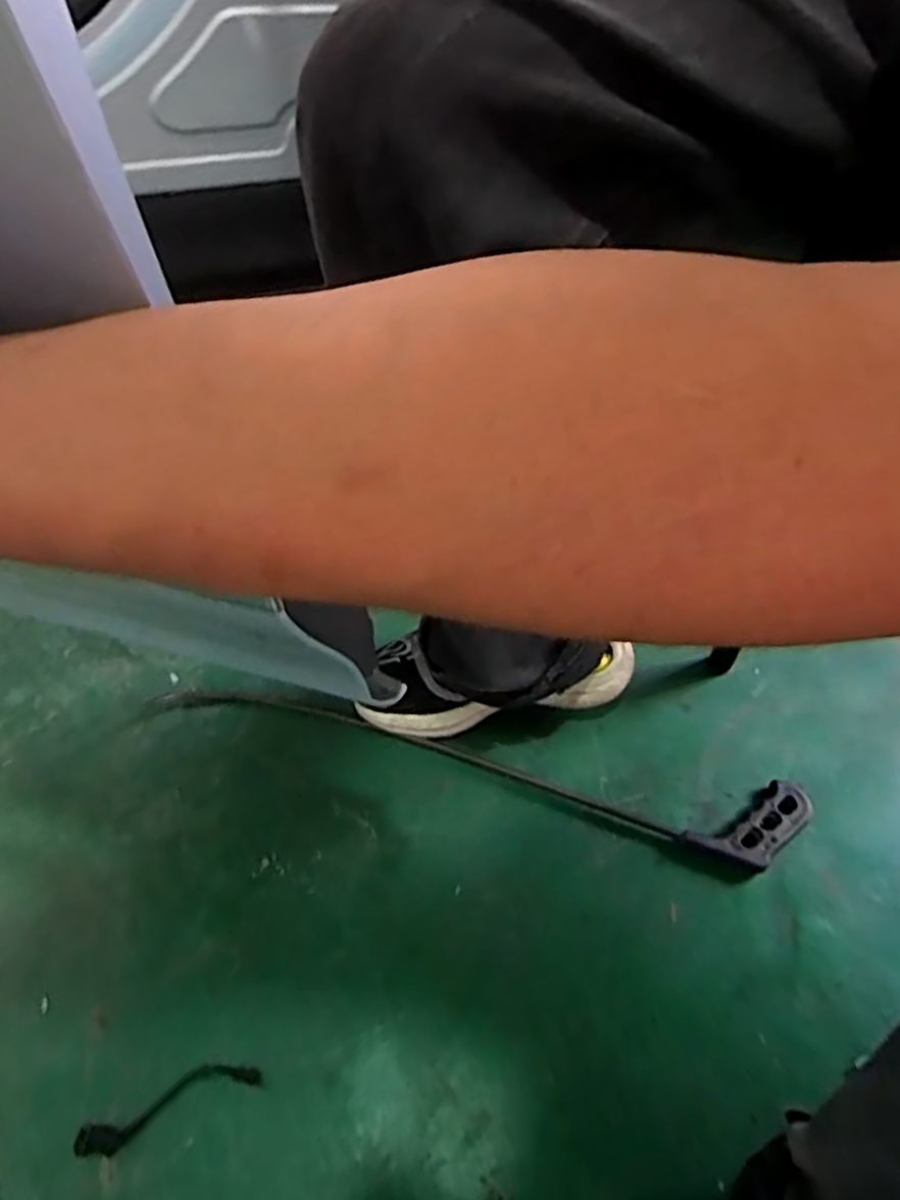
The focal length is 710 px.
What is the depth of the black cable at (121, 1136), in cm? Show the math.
Endpoints: (73, 1153), (257, 1067)
True span ≈ 14.8 cm
Span in the image = √((257 − 73)² + (1153 − 1067)²) = 203 px
Depth = focal length × true span / span in the image = 710 × 14.8 / 203 = 51.8 cm
